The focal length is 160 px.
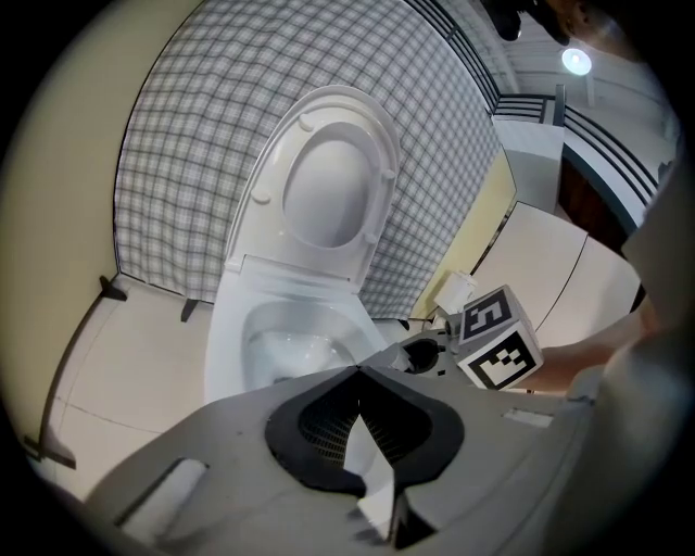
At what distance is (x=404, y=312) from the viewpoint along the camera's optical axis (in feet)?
4.397

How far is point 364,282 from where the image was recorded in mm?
956

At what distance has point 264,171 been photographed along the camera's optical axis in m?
0.286

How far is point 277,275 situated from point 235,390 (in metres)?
0.270

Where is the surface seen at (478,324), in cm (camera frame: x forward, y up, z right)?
(13.2, -4.4, 12.5)

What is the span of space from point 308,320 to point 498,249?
2.154 metres

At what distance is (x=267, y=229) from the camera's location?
1.120 ft

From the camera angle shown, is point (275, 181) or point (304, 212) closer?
point (275, 181)

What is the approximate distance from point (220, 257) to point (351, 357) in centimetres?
63.5

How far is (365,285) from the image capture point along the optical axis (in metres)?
0.968

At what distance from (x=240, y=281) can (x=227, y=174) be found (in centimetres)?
43.5

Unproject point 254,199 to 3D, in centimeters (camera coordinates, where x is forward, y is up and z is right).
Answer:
(29.3, 16.5, -19.6)

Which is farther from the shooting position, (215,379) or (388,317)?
(388,317)

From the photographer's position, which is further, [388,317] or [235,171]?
[388,317]

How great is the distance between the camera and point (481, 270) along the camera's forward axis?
1.626 metres

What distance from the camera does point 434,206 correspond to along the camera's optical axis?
871mm

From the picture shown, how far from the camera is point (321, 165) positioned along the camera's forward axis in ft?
1.243

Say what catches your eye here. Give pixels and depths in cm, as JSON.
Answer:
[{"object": "bowl", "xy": [285, 353], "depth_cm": 41.5}]
